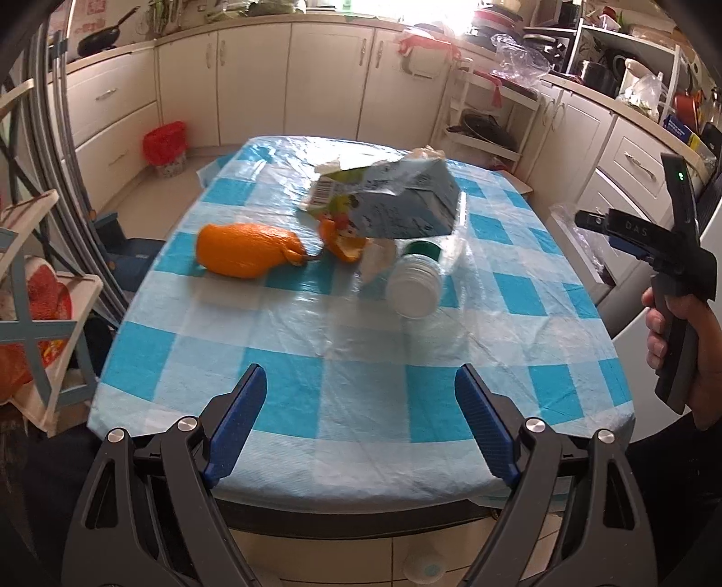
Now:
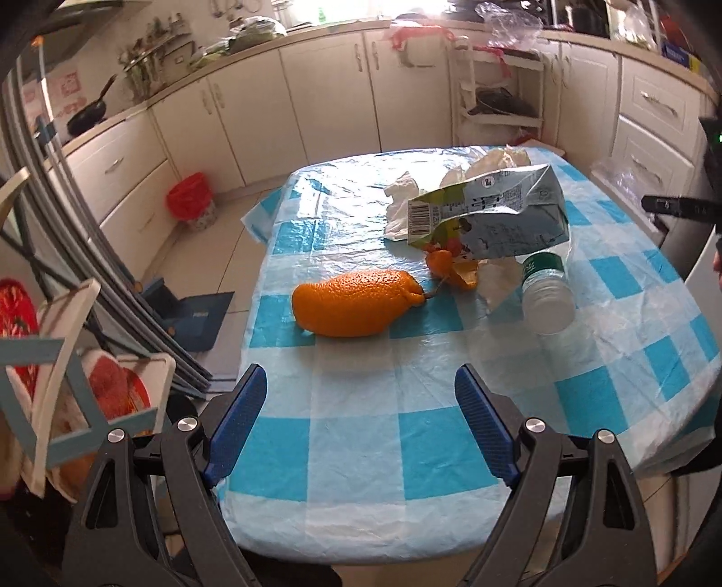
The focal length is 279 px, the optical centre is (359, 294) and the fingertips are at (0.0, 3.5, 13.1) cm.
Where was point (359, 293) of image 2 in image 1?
[243, 238]
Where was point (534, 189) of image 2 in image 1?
[416, 176]
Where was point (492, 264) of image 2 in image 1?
[376, 244]
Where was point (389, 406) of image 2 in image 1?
[240, 339]
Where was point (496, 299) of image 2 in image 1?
[369, 275]
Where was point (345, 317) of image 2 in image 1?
[227, 257]
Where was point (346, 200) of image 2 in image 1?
[282, 171]
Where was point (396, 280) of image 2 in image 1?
[280, 236]
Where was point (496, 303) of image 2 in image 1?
[368, 278]
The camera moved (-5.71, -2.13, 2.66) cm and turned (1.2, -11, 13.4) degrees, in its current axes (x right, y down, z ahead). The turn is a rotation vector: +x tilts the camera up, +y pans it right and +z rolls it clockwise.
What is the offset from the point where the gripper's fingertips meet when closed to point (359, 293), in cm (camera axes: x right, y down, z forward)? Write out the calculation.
Same point in image 1: (243, 238)
Lens distortion: too large to triangulate
Depth ≈ 19.6 cm
Right of the camera = (x − centre x) × depth / focal length = (359 − 359) × 19.6 / 279 = 0.0 cm
Down from the camera = (y − centre y) × depth / focal length = (293 − 294) × 19.6 / 279 = -0.1 cm
From the fingertips = (right, down, depth) − fingertips = (0.0, -0.1, 19.6) − (0.0, 3.5, 13.1) = (0.0, -3.6, 6.5) cm
Between the fingers? no
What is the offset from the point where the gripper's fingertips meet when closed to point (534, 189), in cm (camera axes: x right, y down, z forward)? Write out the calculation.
Same point in image 1: (416, 176)
Lens distortion: too large to triangulate
Depth ≈ 13.7 cm
Right of the camera ≈ 10.7 cm
Down from the camera ≈ -6.4 cm
From the fingertips = (right, down, depth) − fingertips = (10.7, -6.4, 13.7) − (0.0, 3.5, 13.1) = (10.7, -9.9, 0.6) cm
Between the fingers? no
